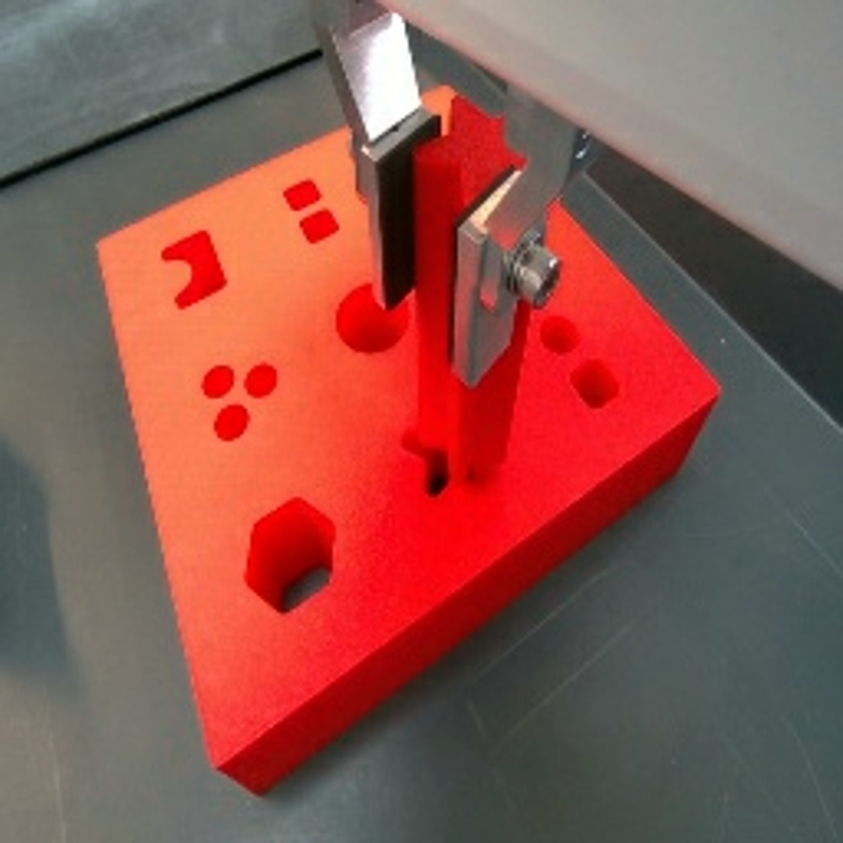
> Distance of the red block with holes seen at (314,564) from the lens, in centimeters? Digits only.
24.0
